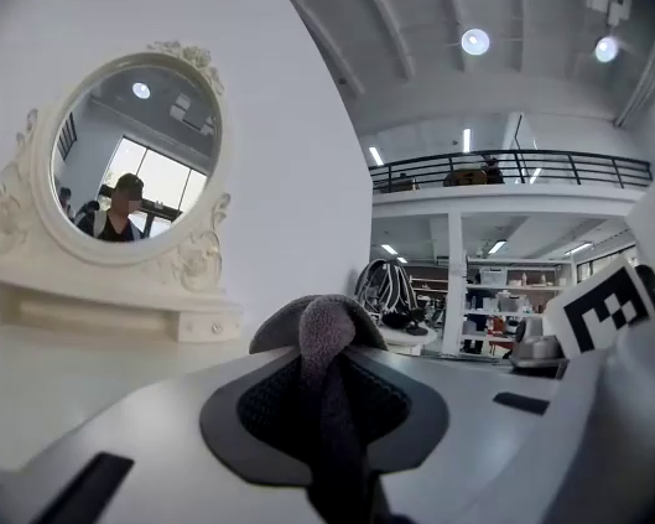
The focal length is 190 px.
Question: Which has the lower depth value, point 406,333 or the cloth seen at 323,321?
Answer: cloth seen at 323,321

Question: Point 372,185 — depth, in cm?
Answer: 178.2

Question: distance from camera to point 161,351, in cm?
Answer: 27.2

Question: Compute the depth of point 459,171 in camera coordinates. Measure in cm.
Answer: 310.5

